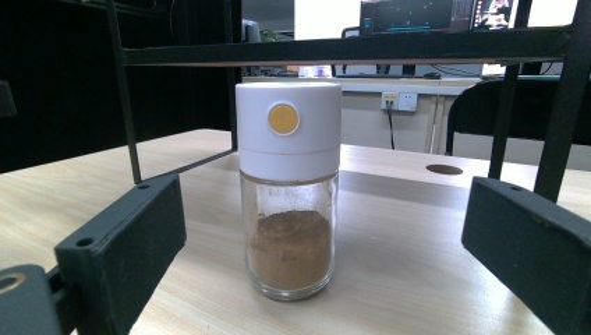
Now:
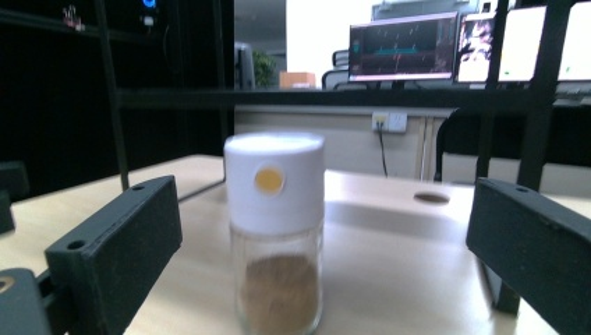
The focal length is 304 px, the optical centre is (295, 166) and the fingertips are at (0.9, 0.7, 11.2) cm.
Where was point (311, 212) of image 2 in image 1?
[326, 156]
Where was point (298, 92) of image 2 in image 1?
[311, 41]
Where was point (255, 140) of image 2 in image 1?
[267, 84]
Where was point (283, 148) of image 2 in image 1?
[298, 86]
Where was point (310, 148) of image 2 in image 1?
[327, 87]
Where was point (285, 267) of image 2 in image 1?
[297, 217]
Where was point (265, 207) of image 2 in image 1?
[278, 148]
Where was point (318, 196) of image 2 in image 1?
[334, 141]
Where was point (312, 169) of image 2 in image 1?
[329, 109]
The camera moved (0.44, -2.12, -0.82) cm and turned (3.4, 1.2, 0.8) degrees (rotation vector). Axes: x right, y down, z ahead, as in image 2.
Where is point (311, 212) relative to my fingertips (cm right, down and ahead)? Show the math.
Match in image 1: (326, 156)
Lens distortion: small
Without the rotation = (326, 156) rotated by (-3.4, -1.2, -0.8) degrees = (320, 174)
Parallax in y = 174 - 212 = -38 px
Pixels from centre = 174 - 166 = 8 px
Depth = (focal length * move down - pixels from centre * move ahead) / parallax = (304 * (-2.12) - 8 * (-0.82)) / (-38) = (-644.48 - (-6.56)) / (-38) = -637.92 / (-38) = 16.8 cm
Right of the camera = (x - centre x) * depth / focal length = (311 - 295) * 16.8 / 304 = 0.9 cm
Down from the camera = (y - centre y) * depth / focal length = (212 - 166) * 16.8 / 304 = 2.5 cm
From the fingertips = (right, down, depth) - fingertips = (0.9, 2.5, 16.8) - (0.9, 0.7, 11.2) = (0.0, 1.8, 5.6) cm
If I closed now, would that point be between the fingertips? no
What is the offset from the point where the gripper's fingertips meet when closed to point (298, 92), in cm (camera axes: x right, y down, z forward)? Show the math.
Match in image 1: (311, 41)
Lens distortion: small
Without the rotation = (311, 41) rotated by (-3.4, -1.2, -0.8) degrees = (303, 62)
Parallax in y = 62 - 92 = -30 px
Pixels from centre = 62 - 166 = -104 px
Depth = (focal length * move down - pixels from centre * move ahead) / parallax = (304 * (-2.12) - (-104) * (-0.82)) / (-30) = (-644.48 - 85.28) / (-30) = -729.76 / (-30) = 24.3 cm
Right of the camera = (x - centre x) * depth / focal length = (298 - 295) * 24.3 / 304 = 0.2 cm
Down from the camera = (y - centre y) * depth / focal length = (92 - 166) * 24.3 / 304 = -5.9 cm
From the fingertips = (right, down, depth) - fingertips = (0.2, -5.9, 24.3) - (0.9, 0.7, 11.2) = (-0.7, -6.6, 13.1) cm
If I closed now, would that point be between the fingertips? no
